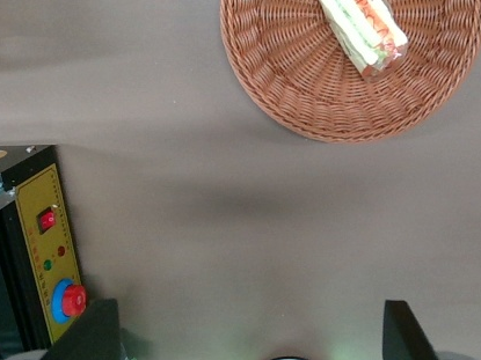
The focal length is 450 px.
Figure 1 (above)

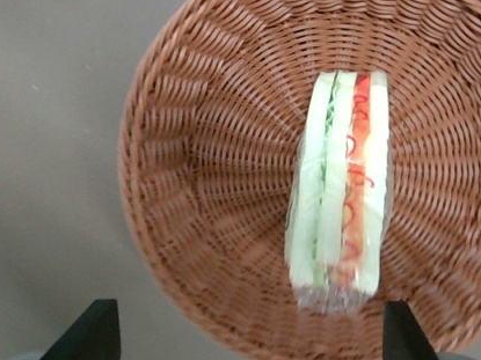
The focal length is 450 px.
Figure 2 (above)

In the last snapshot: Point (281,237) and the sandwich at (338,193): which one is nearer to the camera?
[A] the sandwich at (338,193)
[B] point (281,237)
A
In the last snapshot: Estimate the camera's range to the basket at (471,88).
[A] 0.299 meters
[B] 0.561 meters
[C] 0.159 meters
A
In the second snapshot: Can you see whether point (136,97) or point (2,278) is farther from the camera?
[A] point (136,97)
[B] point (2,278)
B
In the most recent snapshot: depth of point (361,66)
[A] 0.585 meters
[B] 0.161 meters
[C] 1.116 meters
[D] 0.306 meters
D
